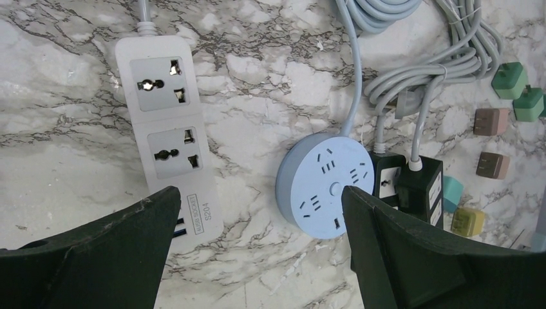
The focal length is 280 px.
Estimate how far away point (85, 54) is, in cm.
19.3
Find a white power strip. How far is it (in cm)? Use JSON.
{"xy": [154, 60], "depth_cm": 18.6}
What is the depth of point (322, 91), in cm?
29.1
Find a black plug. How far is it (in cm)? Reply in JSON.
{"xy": [420, 186], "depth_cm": 29.5}
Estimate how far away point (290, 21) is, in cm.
26.0
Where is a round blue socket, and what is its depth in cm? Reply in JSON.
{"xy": [326, 163], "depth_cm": 27.3}
